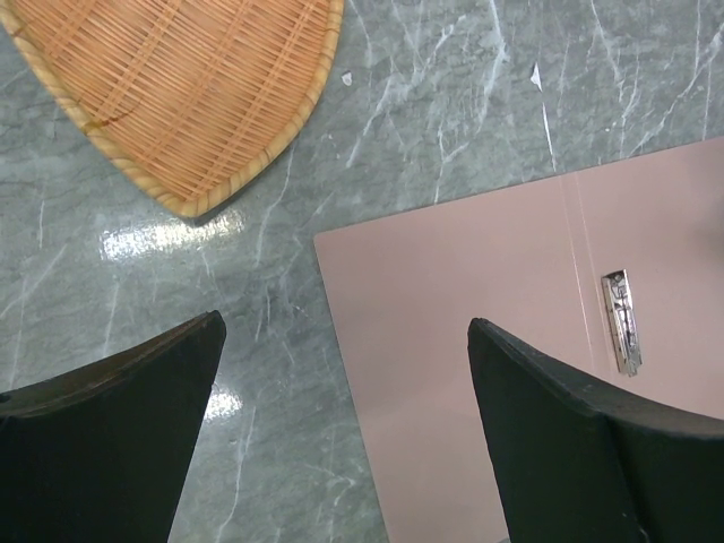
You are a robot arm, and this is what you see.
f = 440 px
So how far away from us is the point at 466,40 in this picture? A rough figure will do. 37 centimetres
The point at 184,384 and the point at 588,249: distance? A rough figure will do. 40 centimetres
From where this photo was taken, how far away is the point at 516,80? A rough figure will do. 39 centimetres
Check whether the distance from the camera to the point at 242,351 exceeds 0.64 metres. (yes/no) No
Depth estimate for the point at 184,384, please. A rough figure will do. 12 centimetres
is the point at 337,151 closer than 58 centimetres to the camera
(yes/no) Yes
